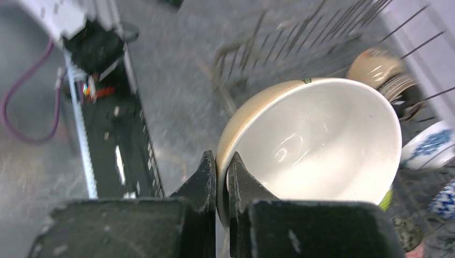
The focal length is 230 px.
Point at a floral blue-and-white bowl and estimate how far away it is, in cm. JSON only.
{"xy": [427, 152], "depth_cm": 41.8}
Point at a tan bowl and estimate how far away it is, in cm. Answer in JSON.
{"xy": [375, 66], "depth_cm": 45.8}
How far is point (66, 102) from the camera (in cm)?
47.0
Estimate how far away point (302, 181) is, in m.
0.177
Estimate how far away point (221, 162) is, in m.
0.118
